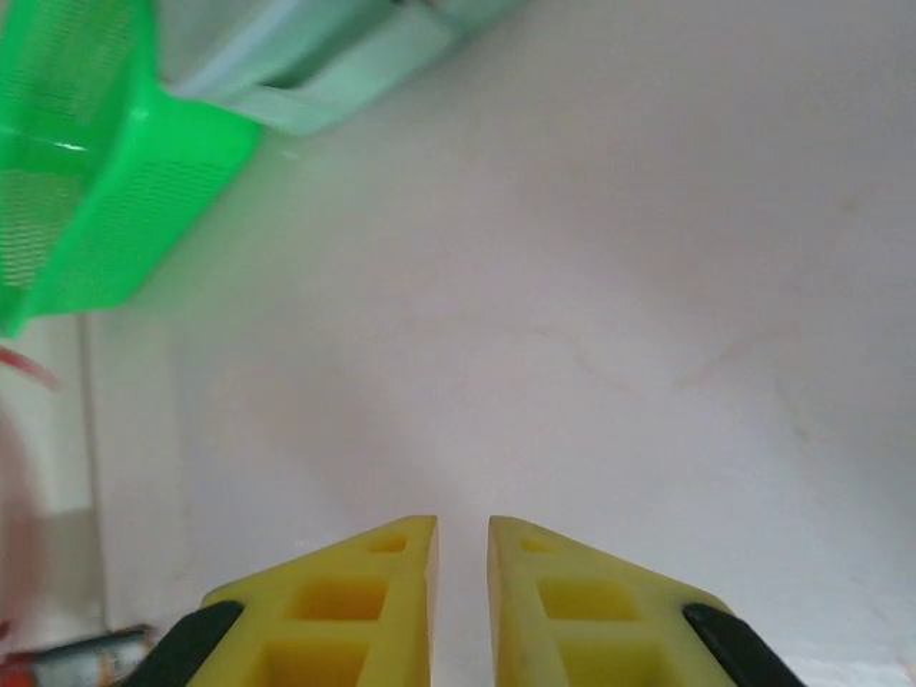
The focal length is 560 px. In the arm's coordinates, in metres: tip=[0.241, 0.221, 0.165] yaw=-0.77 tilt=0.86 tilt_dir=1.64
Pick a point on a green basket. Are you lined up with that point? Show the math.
Green basket: at (112, 165)
Where the gripper would land if it went straight down: (723, 456)
Gap right in the picture ≈ -0.298 m
Gap up in the picture ≈ 0.150 m
Picture right, in the arm's axes = (cos(yaw), sin(yaw)) = (cos(-0.77), sin(-0.77)) = (0.718, -0.696)
Picture up, in the arm's axes = (-sin(yaw), cos(yaw)) = (0.696, 0.718)
Move = gap right × picture right + gap up × picture up = -0.298 × (0.718, -0.696) + 0.150 × (0.696, 0.718) = (-0.110, 0.315) m
Goal = tip + move = (0.241, 0.221) + (-0.110, 0.315) = (0.131, 0.536) m
Distance to move = √((-0.110)² + 0.315²) = 0.334 m
Lined up (within 0.02 m)? 0.334 ≥ 0.02, so no
